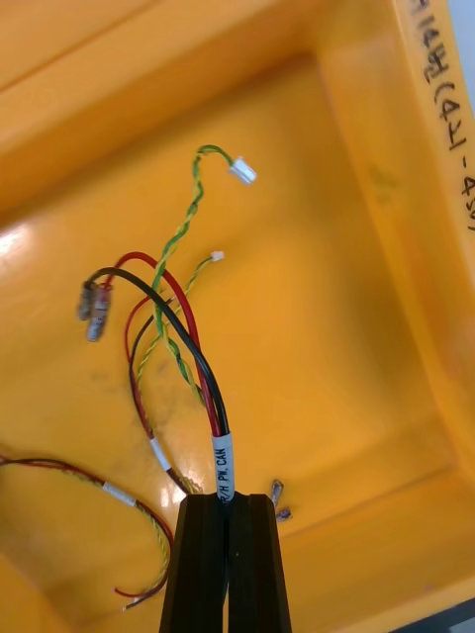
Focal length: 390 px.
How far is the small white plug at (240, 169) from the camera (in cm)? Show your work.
Actual size ~ 1.2 cm
Opposite edges: (234, 163), (252, 181)
Size in pixels = sqrt((252 - 234)**2 + (181 - 163)**2) = 25 px
Distance = focal length * actual size / size in pixels = 390 * 1.2 / 25 = 18.7 cm
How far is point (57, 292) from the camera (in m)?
0.205
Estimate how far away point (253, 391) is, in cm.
23.2
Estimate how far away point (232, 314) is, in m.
0.216
